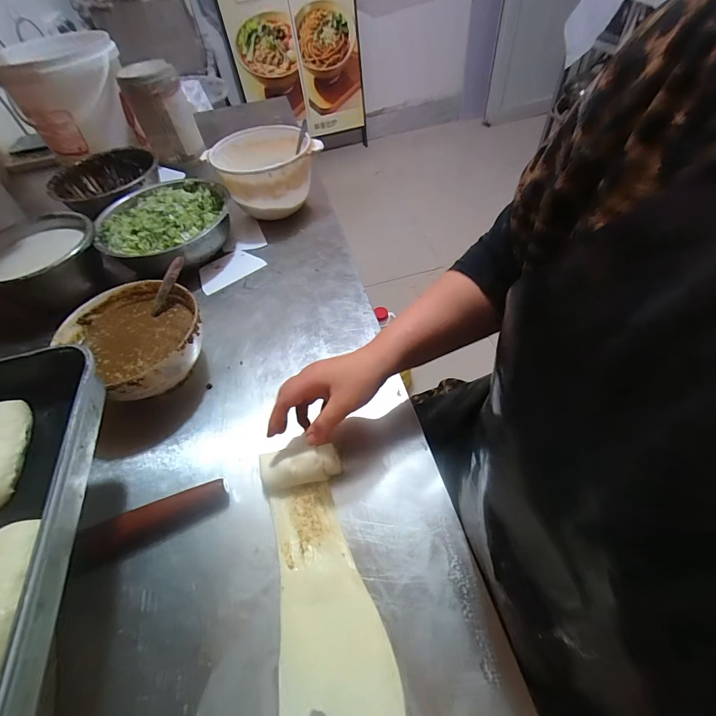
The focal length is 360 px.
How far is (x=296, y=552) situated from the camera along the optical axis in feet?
1.17

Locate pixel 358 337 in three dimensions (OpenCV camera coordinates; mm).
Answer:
(1, -31, 525)

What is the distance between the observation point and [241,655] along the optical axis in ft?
1.04

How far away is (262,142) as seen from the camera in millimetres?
734

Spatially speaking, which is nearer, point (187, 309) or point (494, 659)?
point (494, 659)

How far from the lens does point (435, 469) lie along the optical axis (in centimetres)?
39.8

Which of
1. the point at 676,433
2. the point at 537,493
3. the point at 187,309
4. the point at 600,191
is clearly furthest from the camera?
the point at 187,309

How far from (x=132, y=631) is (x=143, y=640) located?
0.047 feet

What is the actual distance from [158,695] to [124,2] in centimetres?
254.6

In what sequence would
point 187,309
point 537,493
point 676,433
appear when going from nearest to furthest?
1. point 676,433
2. point 537,493
3. point 187,309

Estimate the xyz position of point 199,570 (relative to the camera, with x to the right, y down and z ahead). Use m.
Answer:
(-0.160, 0.214, 0.362)

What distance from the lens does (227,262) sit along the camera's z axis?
66.5cm

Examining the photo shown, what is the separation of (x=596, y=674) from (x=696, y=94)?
0.28 meters

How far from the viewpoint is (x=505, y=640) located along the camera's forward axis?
307 mm

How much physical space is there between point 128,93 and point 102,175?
0.19 metres

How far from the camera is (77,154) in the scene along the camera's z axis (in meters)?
0.90

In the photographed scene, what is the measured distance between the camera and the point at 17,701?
21.4cm

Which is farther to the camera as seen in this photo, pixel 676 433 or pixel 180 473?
pixel 180 473

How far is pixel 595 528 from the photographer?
18.7 cm

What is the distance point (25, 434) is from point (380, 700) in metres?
0.39

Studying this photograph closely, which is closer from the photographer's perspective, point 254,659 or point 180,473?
point 254,659

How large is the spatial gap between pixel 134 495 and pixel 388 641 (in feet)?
1.03

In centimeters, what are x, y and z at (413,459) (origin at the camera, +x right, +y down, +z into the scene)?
(6.3, 11.5, 40.7)
